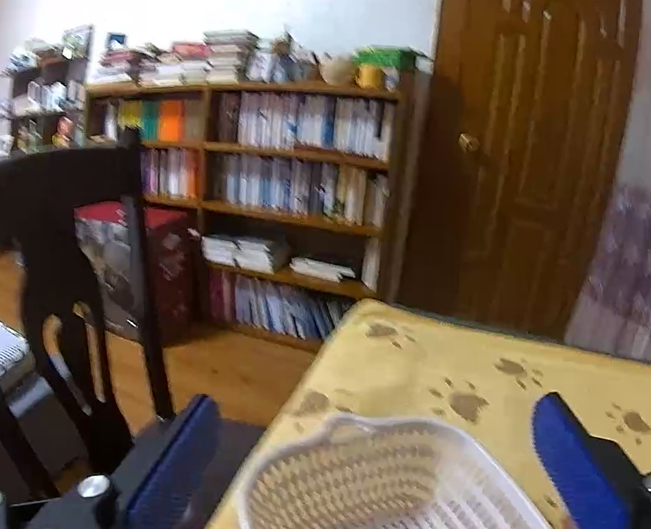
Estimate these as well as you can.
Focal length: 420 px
[INFO] the spot at <178, 19> camera range (metres): 1.76
[INFO] the spot at <461, 242> z-depth (metres): 1.70
[INFO] the spot at <46, 89> depth (from camera) (metres): 2.00
[INFO] farther object (the spot at <532, 202> | the spot at <348, 451>): spot at <532, 202>
[INFO] the spot at <325, 135> range from camera (metres): 1.57
